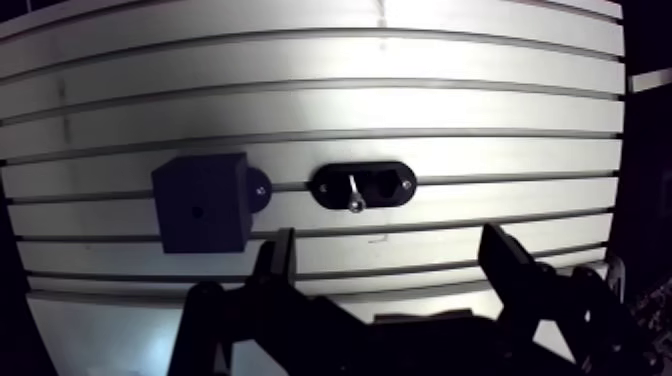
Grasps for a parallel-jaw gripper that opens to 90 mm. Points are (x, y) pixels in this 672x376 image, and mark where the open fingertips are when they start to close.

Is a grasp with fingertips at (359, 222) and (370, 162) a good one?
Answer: Yes

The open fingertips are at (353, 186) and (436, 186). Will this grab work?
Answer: No

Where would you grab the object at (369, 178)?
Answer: [[342, 225], [348, 158]]

